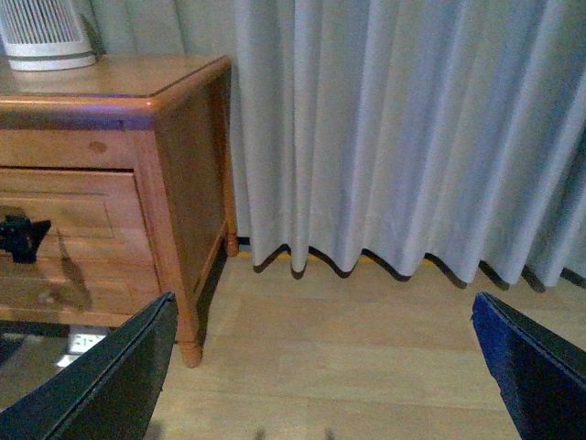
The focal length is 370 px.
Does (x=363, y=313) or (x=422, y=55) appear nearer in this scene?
(x=422, y=55)

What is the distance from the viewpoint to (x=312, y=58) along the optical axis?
0.668 metres

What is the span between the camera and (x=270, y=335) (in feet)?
2.523

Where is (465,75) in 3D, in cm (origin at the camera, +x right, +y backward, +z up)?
(30.4, -63.9, 26.3)

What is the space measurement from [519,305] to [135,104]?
884 millimetres

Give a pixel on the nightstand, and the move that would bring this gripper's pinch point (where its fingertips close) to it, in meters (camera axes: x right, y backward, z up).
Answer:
(174,183), offset (-0.172, -0.404, 0.079)

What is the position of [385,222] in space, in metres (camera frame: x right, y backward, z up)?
(0.219, -0.874, 0.005)

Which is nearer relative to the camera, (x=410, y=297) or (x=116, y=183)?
(x=116, y=183)

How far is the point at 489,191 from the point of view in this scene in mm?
736

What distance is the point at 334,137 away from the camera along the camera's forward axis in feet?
2.557

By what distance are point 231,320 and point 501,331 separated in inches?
30.12

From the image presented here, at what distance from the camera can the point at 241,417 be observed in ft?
2.029

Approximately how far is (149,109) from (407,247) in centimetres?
62.8

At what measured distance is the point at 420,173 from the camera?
74.8 cm

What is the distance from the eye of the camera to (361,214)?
821 millimetres

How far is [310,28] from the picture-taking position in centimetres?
64.1

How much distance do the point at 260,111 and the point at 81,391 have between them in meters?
0.710

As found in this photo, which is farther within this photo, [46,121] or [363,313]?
[363,313]
